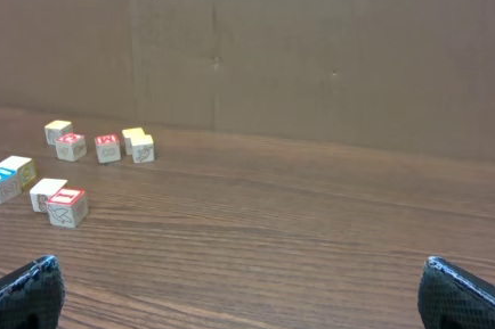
> From fingertips to the small pale block at <67, 210>, what's the distance? Report lengths in meters.
0.352m
